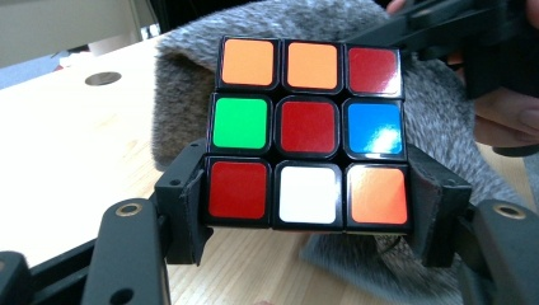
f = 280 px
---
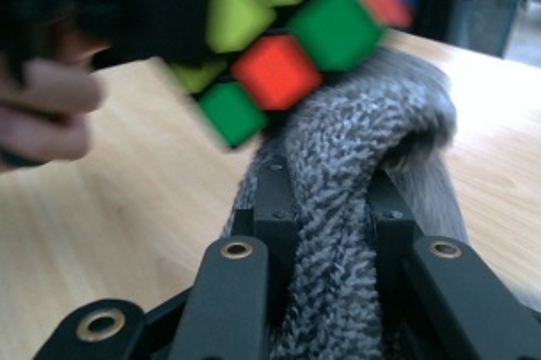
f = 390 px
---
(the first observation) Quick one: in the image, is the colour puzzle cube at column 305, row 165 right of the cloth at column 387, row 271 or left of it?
left

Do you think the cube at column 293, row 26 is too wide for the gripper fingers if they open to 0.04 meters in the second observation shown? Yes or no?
no

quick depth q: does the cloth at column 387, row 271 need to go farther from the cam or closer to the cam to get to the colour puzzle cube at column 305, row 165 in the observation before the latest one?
closer

